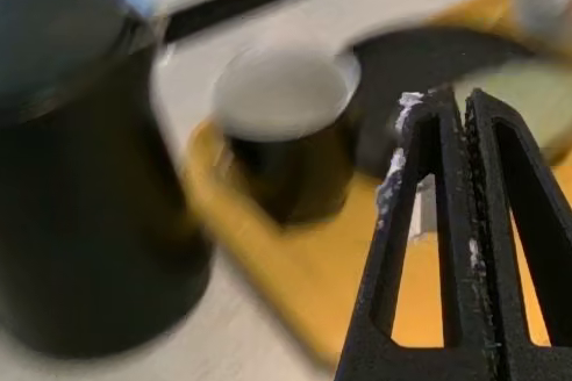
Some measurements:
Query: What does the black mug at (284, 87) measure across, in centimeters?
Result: Maybe 8.5 cm.
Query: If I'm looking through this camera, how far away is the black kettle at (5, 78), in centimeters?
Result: It's 33.5 cm away.
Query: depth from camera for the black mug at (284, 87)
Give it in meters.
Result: Around 0.506 m.
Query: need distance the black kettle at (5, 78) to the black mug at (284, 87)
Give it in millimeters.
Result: ~199 mm
